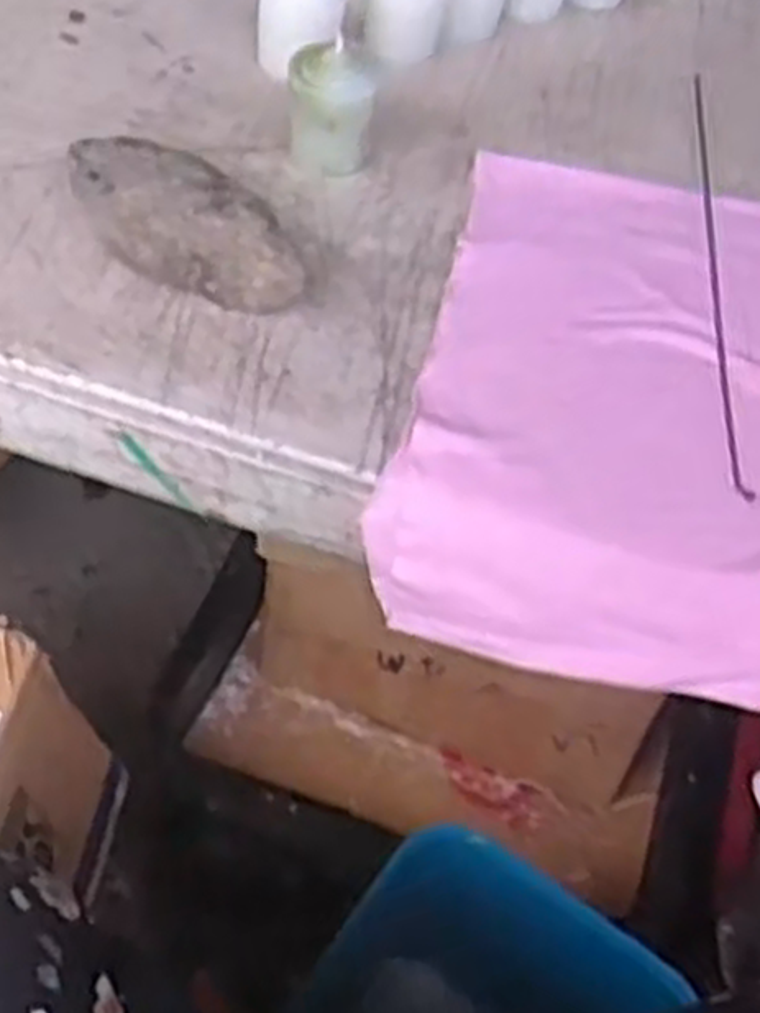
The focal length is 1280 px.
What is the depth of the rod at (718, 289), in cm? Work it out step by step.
Opposite edges: (694, 81), (748, 504)
True size ≈ 17.5 cm
Apparent size = √((748 - 694)² + (504 - 81)²) = 426 px
Distance = focal length · true size / apparent size = 1280 · 17.5 / 426 = 52.6 cm
